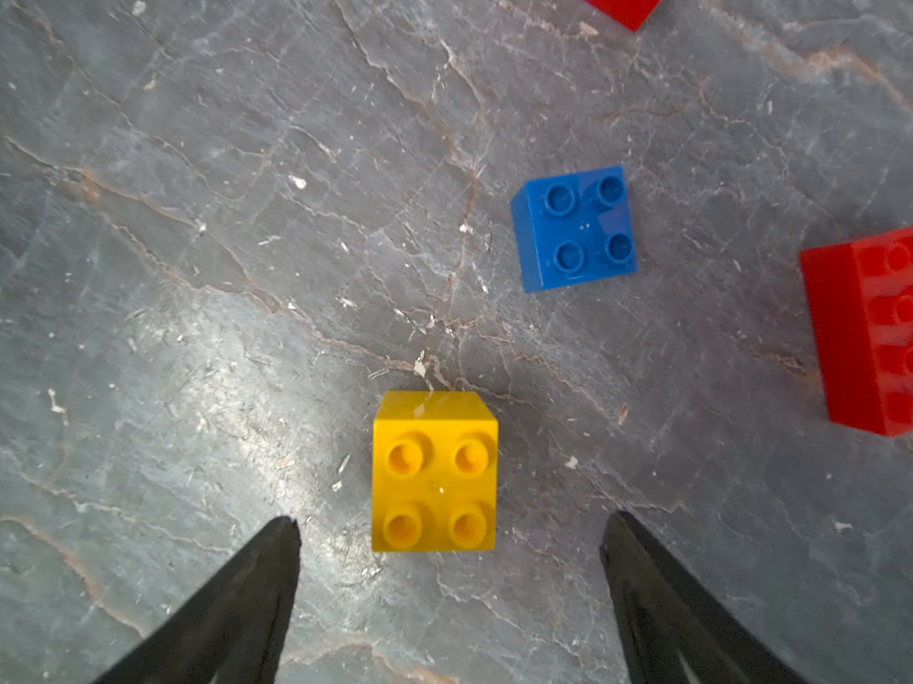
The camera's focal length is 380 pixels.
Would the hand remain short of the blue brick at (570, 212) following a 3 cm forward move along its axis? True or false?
True.
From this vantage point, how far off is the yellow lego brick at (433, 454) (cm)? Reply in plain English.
Estimated at 9.8 cm.
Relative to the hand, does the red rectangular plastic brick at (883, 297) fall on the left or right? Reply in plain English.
Pretty sure it's right.
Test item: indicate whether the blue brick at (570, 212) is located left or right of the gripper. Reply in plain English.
Right, judging by the image.
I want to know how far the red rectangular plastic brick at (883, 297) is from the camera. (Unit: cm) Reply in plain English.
Approximately 12.8 cm.
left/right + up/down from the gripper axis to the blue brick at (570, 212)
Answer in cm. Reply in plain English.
Move the gripper 3.6 cm to the right and 6.6 cm up.
